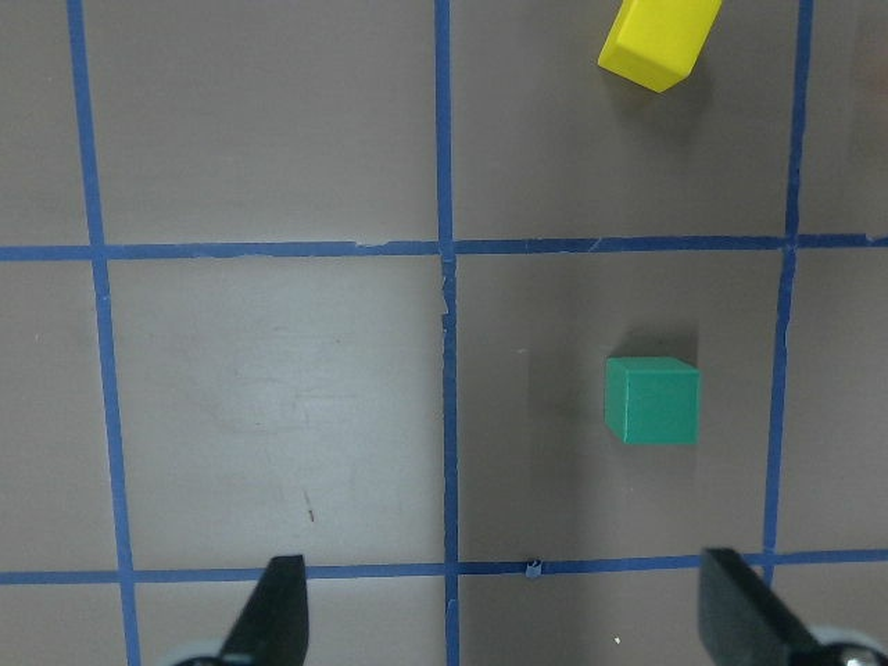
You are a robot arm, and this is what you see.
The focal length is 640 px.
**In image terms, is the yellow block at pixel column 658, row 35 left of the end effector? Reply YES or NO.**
NO

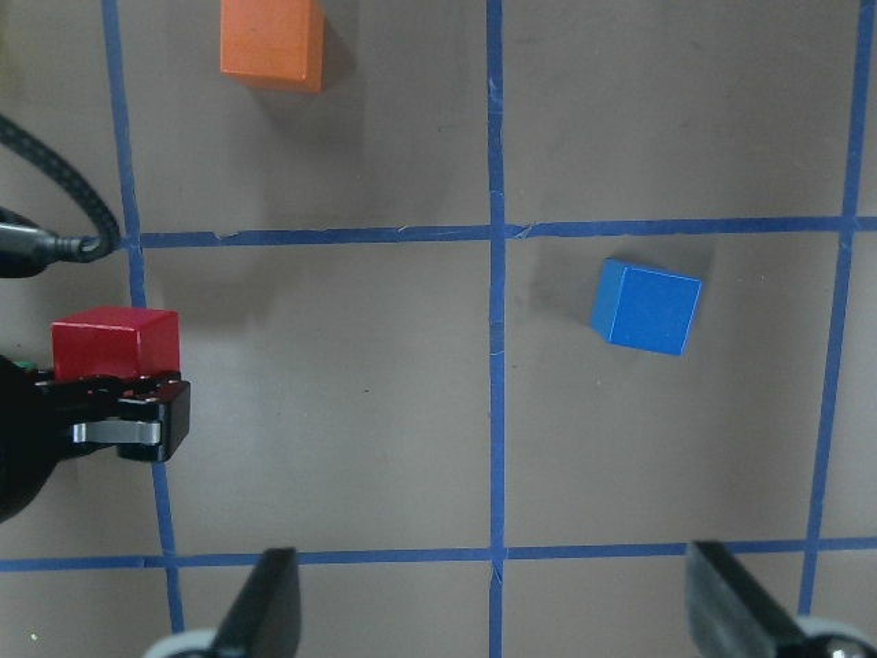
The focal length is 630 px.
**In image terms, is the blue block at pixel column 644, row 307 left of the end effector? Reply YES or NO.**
NO

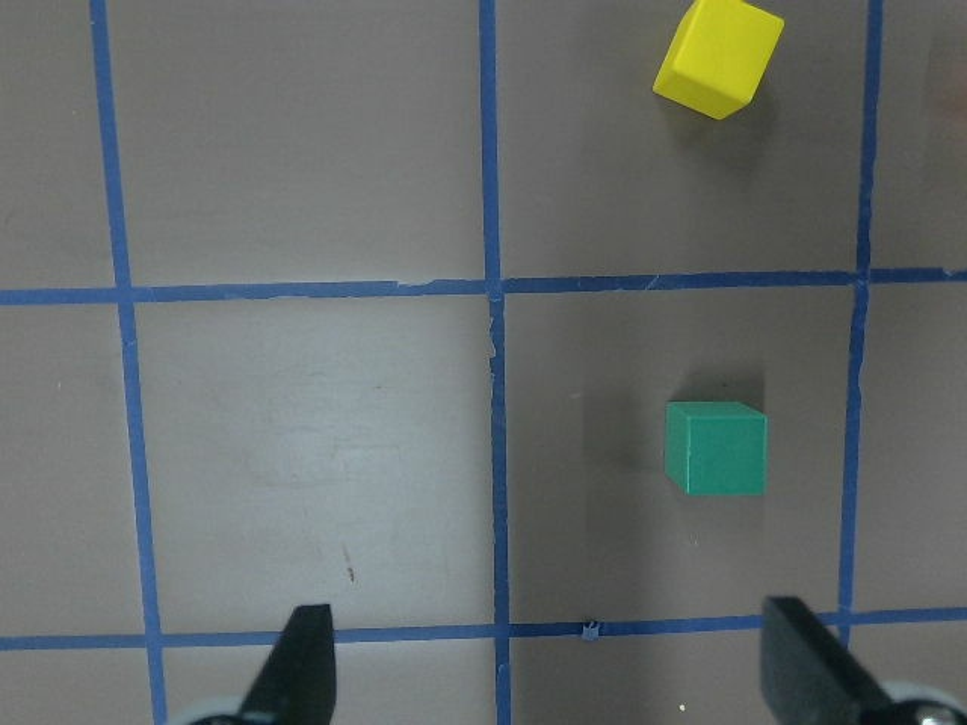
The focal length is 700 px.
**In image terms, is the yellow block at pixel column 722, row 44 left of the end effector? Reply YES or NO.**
NO

